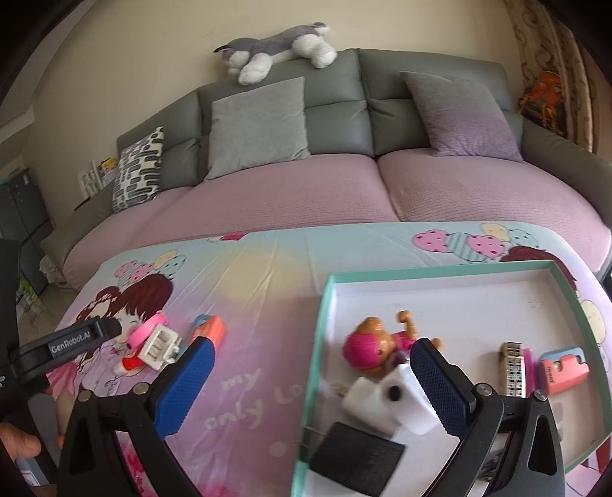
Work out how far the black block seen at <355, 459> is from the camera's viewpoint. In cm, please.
about 10.9 cm
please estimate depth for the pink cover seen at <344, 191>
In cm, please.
about 48.9 cm
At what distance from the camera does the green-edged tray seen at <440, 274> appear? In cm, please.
about 21.8 cm
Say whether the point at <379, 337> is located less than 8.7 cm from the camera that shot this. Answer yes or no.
no
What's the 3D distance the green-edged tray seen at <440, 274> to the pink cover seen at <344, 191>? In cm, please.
about 32.9 cm
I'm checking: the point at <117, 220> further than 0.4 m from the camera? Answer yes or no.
yes
